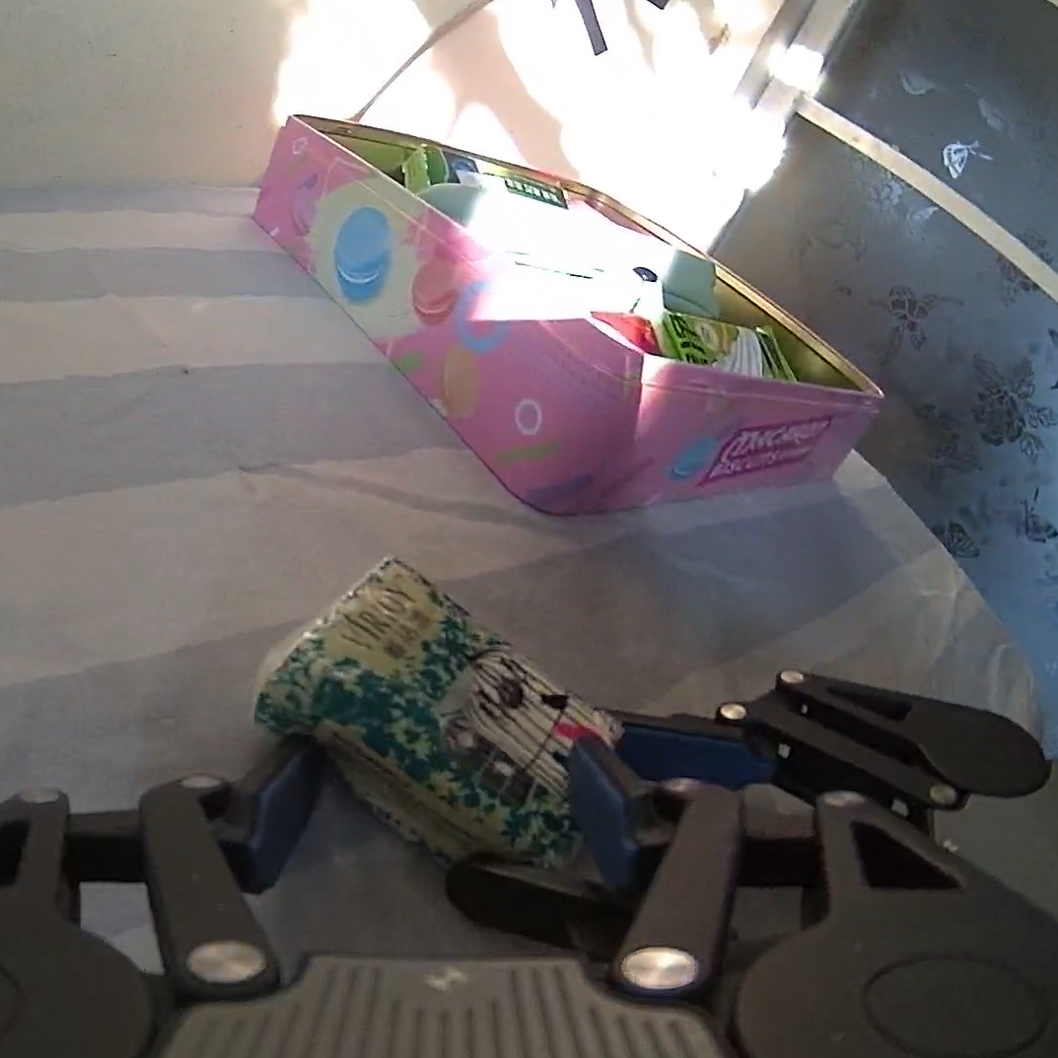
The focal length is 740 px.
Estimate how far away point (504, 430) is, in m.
0.27
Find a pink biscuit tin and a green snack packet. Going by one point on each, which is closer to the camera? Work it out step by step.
Pink biscuit tin: at (583, 419), depth ≈ 24.7 cm
Green snack packet: at (446, 731), depth ≈ 14.7 cm
Depths: 14.7 < 24.7
Closer: green snack packet
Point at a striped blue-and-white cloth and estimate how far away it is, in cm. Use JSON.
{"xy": [13, 472], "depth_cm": 18.7}
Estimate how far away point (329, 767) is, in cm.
15.8
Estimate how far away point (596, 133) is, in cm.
60.3
